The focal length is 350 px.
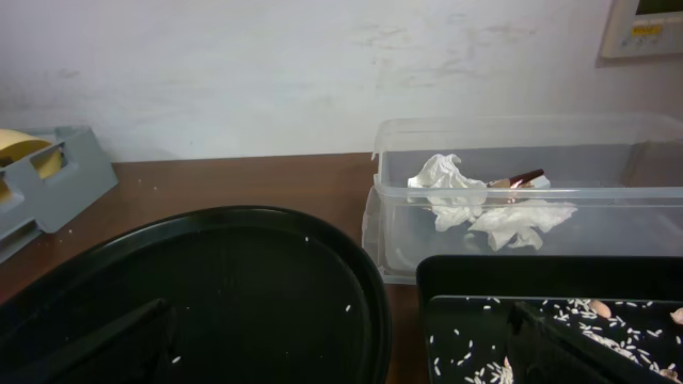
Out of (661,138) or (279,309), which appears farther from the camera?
(661,138)

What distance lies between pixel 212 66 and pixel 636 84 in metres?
0.676

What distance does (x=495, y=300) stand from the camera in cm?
30.8

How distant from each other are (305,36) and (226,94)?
0.559ft

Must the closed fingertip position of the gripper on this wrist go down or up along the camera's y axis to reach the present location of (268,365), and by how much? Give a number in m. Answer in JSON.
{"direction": "down", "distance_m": 0.101}

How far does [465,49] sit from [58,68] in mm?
690

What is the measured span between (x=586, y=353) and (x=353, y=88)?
54.8 centimetres

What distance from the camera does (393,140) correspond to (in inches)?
17.34

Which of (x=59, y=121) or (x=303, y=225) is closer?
(x=303, y=225)

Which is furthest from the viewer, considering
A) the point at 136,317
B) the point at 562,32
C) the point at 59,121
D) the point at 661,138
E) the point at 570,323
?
the point at 59,121

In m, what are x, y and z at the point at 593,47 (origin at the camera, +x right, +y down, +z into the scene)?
(0.381, -0.215, 0.512)

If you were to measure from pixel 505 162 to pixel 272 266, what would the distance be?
313mm

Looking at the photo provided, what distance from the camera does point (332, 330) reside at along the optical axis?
0.293 metres

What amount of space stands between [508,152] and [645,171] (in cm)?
15.0

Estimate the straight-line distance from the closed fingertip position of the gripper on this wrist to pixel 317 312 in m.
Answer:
0.229

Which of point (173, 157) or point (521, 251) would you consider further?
point (173, 157)

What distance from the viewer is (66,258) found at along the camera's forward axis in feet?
1.376

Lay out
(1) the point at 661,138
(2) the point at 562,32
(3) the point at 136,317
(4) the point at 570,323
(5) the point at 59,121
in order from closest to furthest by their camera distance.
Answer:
(3) the point at 136,317
(4) the point at 570,323
(1) the point at 661,138
(2) the point at 562,32
(5) the point at 59,121

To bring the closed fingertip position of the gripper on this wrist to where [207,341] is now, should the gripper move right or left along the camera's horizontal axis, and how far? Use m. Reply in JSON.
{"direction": "left", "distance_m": 0.111}

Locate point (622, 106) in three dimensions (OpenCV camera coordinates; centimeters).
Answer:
(45.7, -13.7, 55.2)

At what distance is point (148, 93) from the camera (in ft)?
2.000

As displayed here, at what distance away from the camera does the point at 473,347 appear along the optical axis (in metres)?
0.269

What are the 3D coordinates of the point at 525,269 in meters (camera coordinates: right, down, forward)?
(0.161, 0.067, 0.296)

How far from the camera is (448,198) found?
28.2cm

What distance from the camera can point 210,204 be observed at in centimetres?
50.7

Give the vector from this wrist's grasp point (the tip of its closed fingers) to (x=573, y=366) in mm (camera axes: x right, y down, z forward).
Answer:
(47, 0, -27)

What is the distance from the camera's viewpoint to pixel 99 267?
391 millimetres
